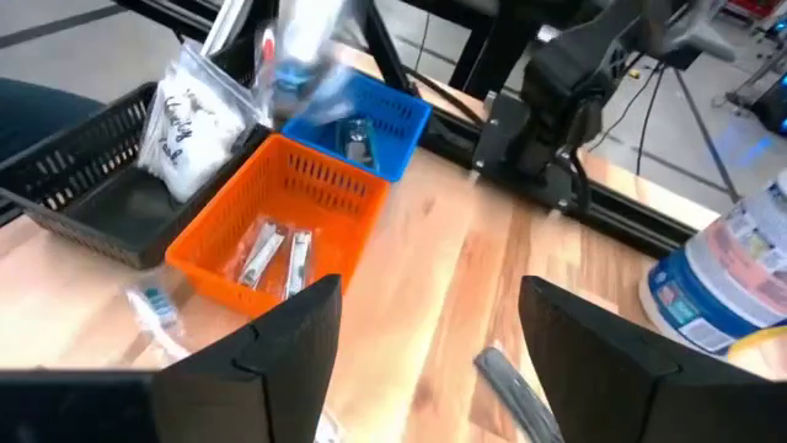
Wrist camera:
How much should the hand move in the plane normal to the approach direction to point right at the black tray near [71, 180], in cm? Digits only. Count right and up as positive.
-25.6, -2.0

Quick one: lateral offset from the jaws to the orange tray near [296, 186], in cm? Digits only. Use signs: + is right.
-10.0

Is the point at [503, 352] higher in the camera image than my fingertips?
no

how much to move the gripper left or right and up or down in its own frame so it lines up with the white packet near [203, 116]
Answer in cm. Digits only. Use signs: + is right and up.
-15.7, 2.5

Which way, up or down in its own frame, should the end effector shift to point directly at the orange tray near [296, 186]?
down

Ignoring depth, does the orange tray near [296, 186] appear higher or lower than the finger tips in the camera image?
higher

